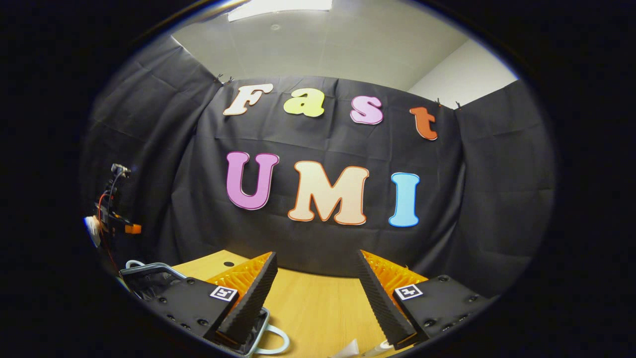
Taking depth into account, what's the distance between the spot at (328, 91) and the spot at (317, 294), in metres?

Around 1.33 m.

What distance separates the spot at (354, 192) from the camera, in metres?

Around 0.78 m.

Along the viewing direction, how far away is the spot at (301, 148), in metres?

Around 0.82 m.

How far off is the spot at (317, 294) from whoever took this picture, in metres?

Around 0.56 m.

